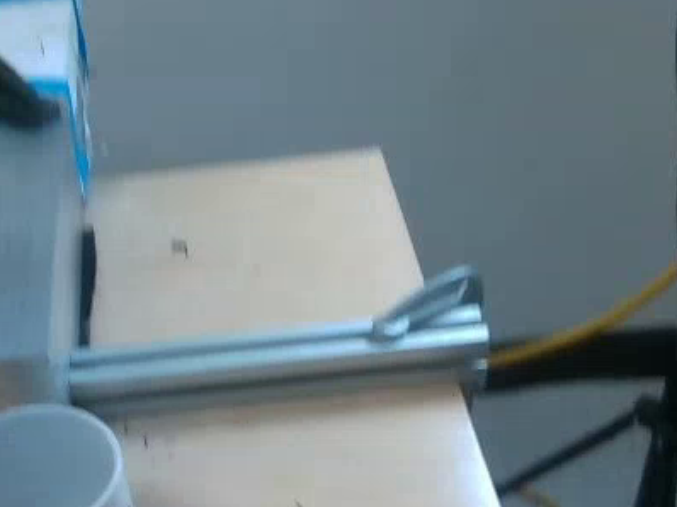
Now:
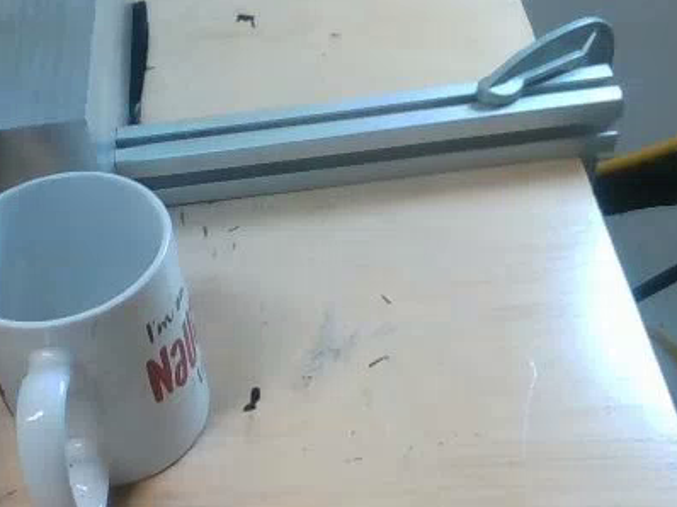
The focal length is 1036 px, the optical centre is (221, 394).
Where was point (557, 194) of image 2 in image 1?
[438, 416]
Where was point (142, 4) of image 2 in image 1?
[90, 232]
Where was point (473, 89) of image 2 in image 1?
[369, 325]
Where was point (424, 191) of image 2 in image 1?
[331, 409]
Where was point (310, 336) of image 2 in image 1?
out of view
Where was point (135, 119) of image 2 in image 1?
[85, 339]
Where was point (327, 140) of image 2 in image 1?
[250, 367]
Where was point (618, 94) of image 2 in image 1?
[485, 334]
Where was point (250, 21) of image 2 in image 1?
[185, 252]
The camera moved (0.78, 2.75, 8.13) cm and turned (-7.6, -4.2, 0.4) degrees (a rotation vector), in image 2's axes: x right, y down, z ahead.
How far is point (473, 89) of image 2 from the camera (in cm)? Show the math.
Match in image 1: (369, 325)
Lens distortion: small
Corrected for the turn = (369, 325) rotated by (7.6, 4.2, -0.4) degrees = (450, 182)
Parallax in y = 182 − 89 = 93 px
Pixels from centre = 182 − 394 = -212 px
Depth = (focal length × move down − pixels from centre × move ahead) / parallax = (1036 × 2.75 − (-212) × 8.13) / 93 = (2849 − (-1723.56)) / 93 = 4572.56 / 93 = 49.2 cm
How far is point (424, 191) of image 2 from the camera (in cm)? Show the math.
Match in image 1: (331, 409)
Lens distortion: small
Corrected for the turn = (331, 409) rotated by (7.6, 4.2, -0.4) degrees = (409, 269)
Parallax in y = 269 − 191 = 78 px
Pixels from centre = 269 − 394 = -125 px
Depth = (focal length × move down − pixels from centre × move ahead) / parallax = (1036 × 2.75 − (-125) × 8.13) / 78 = (2849 − (-1016.25)) / 78 = 3865.25 / 78 = 49.6 cm
